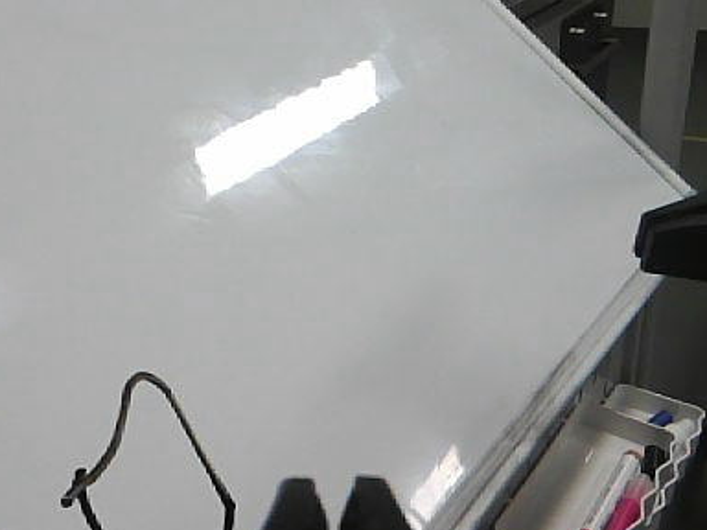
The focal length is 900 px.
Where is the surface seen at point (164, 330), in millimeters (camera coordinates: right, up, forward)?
(-87, -30, 414)

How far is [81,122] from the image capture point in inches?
18.41

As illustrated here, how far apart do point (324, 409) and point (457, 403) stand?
0.090 meters

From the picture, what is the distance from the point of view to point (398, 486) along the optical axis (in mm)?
435

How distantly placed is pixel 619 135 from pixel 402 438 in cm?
48.8

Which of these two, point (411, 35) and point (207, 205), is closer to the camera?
point (207, 205)

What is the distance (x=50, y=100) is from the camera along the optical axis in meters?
0.465

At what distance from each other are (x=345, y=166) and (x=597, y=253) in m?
0.223

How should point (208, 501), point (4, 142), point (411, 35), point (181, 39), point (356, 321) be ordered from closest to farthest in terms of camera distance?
point (208, 501) < point (4, 142) < point (356, 321) < point (181, 39) < point (411, 35)

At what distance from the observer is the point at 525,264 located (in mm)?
618

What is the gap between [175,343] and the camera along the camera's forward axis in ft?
1.356

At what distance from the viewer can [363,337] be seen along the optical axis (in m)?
0.484

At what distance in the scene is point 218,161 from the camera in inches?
20.01

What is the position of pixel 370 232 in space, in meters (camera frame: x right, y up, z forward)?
(0.010, 0.019, 0.545)

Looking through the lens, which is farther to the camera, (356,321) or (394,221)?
(394,221)

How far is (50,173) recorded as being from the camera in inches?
17.14

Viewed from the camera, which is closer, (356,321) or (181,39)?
(356,321)

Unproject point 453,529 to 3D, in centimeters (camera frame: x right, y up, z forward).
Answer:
(4.9, -12.9, 44.1)

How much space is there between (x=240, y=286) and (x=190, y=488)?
119mm

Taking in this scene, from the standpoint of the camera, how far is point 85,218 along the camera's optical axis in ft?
1.411

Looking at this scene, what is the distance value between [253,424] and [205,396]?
2.5 cm

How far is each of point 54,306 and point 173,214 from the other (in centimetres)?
9.4

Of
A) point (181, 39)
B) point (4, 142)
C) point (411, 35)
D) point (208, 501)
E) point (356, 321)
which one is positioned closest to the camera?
point (208, 501)
